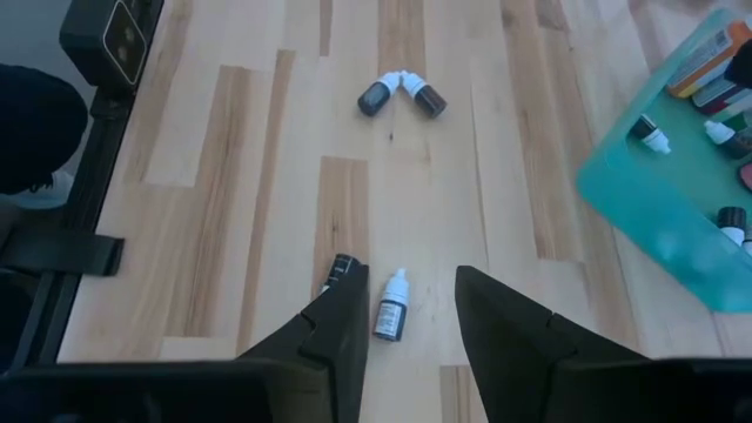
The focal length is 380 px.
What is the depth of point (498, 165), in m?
0.332
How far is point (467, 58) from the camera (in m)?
0.371
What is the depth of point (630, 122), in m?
0.302
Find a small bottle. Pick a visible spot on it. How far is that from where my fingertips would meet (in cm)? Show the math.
Where the fingertips would meet: at (414, 279), depth ≈ 10.9 cm
Small bottle: at (391, 310), depth ≈ 24.9 cm
Ahead = object depth - fingertip depth = 24.9 - 10.9 = 14.0 cm
Right of the fingertips ≈ -0.1 cm
Down from the fingertips ≈ 4.4 cm
Total distance = √(ahead² + right² + down²) = √(14.0² + (-0.1)² + 4.4²) = 14.7 cm
